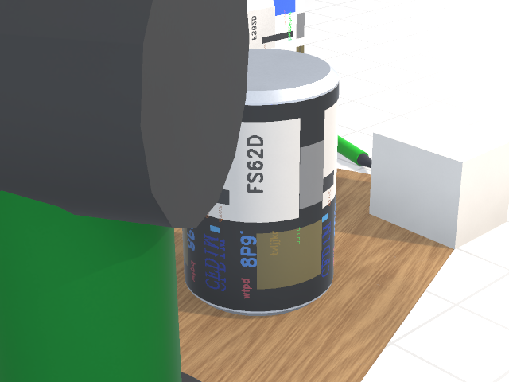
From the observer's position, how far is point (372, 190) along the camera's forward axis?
517mm

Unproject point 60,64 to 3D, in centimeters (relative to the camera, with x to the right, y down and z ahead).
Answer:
(-4.2, -2.7, 19.5)

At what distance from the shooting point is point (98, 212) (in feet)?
0.72

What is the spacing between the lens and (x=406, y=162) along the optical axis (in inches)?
19.36

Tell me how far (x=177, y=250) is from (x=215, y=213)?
87mm

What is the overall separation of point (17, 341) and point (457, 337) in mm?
229

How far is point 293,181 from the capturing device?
396 millimetres

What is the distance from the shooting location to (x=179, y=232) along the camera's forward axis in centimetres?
50.4

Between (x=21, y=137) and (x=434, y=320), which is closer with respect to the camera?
(x=21, y=137)

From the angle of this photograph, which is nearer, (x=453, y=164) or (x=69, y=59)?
(x=69, y=59)

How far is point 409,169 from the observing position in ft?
1.61

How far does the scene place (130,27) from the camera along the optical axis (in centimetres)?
19.1

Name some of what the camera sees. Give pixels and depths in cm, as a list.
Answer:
- block [440, 178]: 47.7 cm

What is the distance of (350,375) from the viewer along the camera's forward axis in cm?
38.2

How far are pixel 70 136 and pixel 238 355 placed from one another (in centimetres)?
21.6

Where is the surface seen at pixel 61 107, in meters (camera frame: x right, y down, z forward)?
(-0.042, -0.018, 0.197)

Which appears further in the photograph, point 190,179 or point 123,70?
point 190,179

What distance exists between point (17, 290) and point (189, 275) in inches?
8.05
